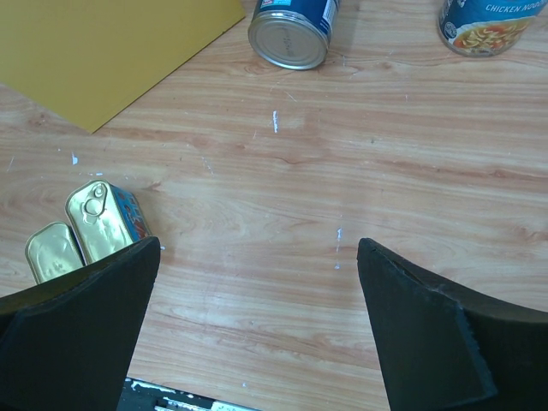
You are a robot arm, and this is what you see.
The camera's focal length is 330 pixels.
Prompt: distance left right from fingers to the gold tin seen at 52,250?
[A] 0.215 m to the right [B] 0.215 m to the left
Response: [B] 0.215 m to the left

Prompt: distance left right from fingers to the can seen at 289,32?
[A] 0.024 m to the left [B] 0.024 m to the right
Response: [B] 0.024 m to the right

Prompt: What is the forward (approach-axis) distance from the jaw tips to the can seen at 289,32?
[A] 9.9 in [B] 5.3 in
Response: [A] 9.9 in

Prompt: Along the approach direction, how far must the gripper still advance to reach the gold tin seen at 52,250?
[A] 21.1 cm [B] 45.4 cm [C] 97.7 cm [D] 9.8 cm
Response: [D] 9.8 cm

